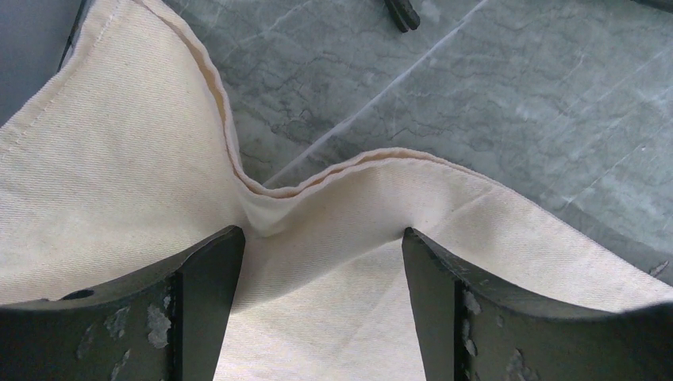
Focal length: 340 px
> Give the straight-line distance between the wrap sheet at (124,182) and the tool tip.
8.2 centimeters
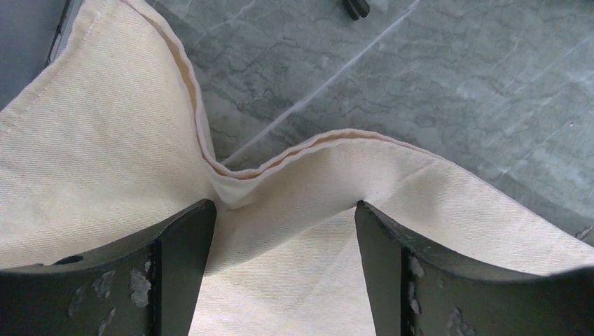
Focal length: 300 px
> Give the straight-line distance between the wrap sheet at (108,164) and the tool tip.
8.2 centimeters
